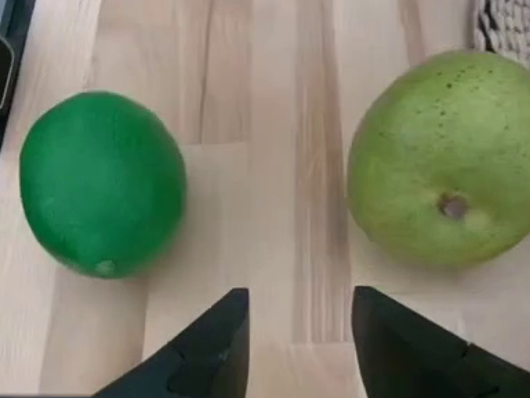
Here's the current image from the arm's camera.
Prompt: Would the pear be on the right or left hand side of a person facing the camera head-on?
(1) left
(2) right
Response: (1)

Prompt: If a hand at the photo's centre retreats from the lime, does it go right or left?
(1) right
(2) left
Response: (1)

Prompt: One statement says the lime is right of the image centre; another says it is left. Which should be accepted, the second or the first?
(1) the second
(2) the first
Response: (1)

